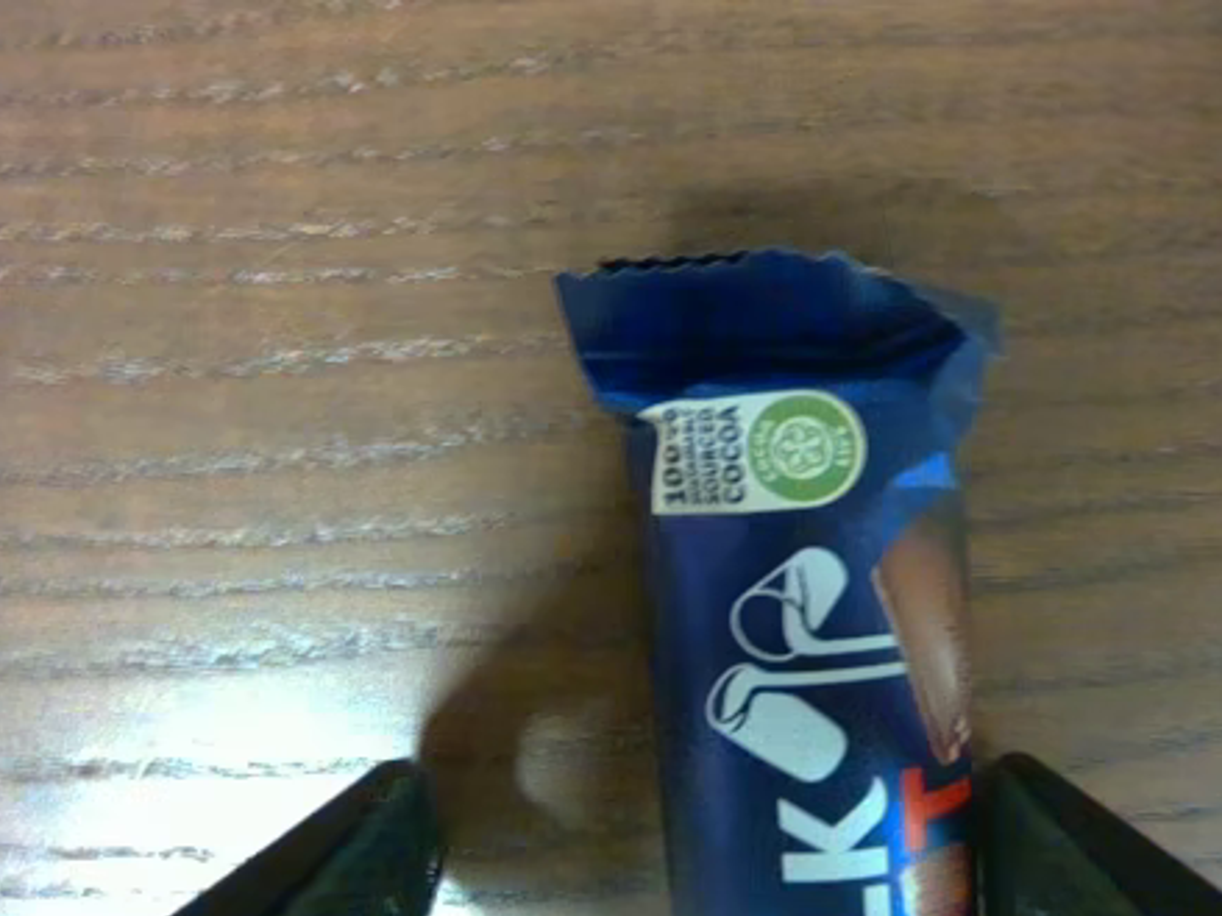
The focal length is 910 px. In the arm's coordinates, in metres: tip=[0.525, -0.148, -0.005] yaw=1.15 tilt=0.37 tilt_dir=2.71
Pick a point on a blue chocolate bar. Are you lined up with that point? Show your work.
Blue chocolate bar: at (803, 697)
Going straight down, the gripper lands at: (694, 829)
Gap right in the image ~ 0.009 m
Gap up in the image ~ 0.018 m
Image right, in the arm's axes = (cos(yaw), sin(yaw)) = (cos(1.15), sin(1.15)) = (0.408, 0.913)
Image up, in the arm's axes = (-sin(yaw), cos(yaw)) = (-0.913, 0.408)
Move = gap right * image right + gap up * image up = 0.009 * (0.408, 0.913) + 0.018 * (-0.913, 0.408) = (-0.013, 0.016) m
Target = tip + move = (0.525, -0.148) + (-0.013, 0.016) = (0.512, -0.132) m
Length of the move = sqrt((-0.013)**2 + 0.016**2) = 0.021 m
Lined up (within 0.02 m)? 0.021 >= 0.02, so no
